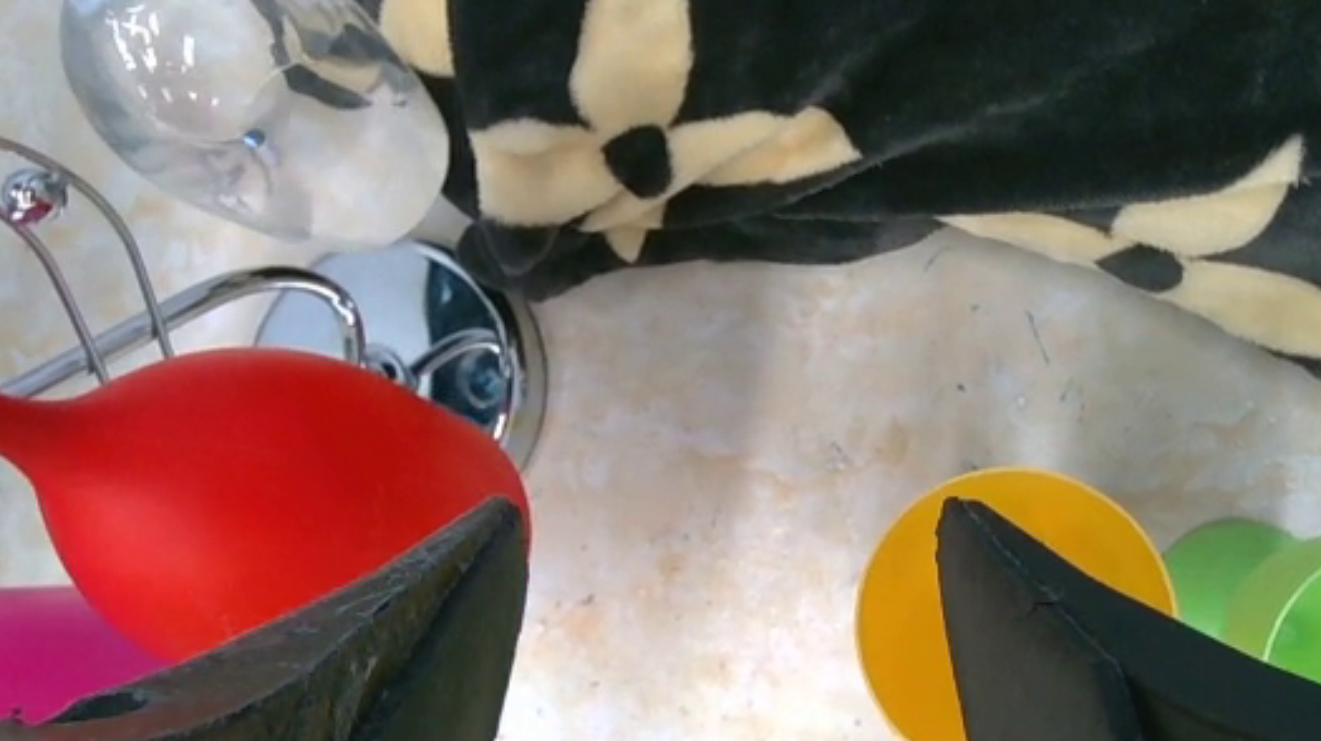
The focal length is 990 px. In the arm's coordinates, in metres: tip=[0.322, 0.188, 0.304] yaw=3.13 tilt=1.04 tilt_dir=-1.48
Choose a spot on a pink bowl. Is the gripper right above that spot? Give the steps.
Pink bowl: pixel (36, 651)
Spot straight below the gripper: (861, 536)
Offset right in the image ≈ -0.176 m
Offset up in the image ≈ -0.029 m
Image right, in the arm's axes = (cos(yaw), sin(yaw)) = (cos(3.13), sin(3.13)) = (-1.000, 0.012)
Image up, in the arm's axes = (-sin(yaw), cos(yaw)) = (-0.012, -1.000)
Move = offset right × image right + offset up × image up = -0.176 × (-1.000, 0.012) + (-0.029) × (-0.012, -1.000) = (0.176, 0.027) m
New position = tip + move = (0.322, 0.188) + (0.176, 0.027) = (0.498, 0.215) m
Length of the move = √(0.176² + 0.027²) = 0.178 m
Lined up (within 0.02 m)? 0.178 ≥ 0.02, so no
